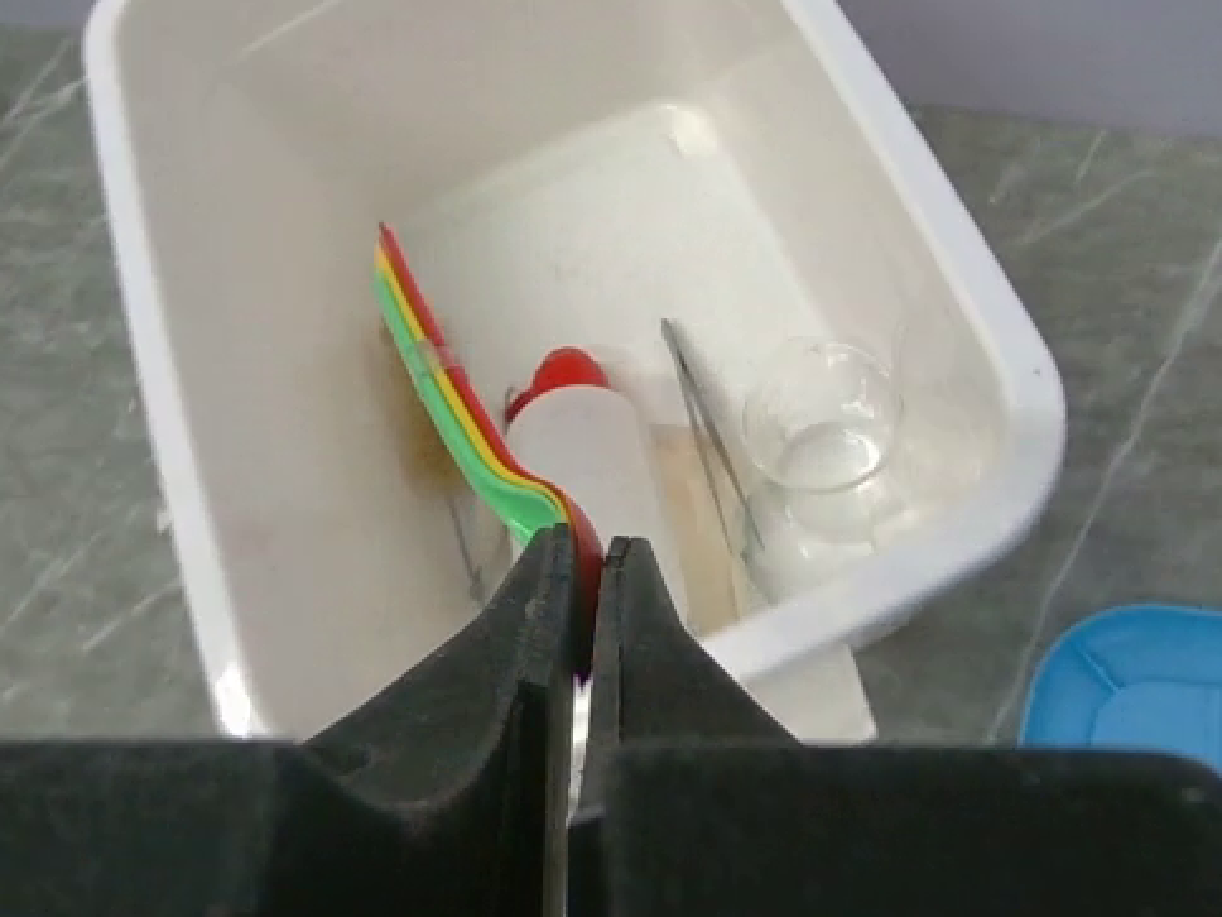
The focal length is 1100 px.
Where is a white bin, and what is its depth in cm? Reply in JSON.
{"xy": [493, 39], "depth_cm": 47.0}
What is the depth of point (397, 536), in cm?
42.1
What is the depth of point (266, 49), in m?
0.439
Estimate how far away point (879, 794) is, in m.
0.032
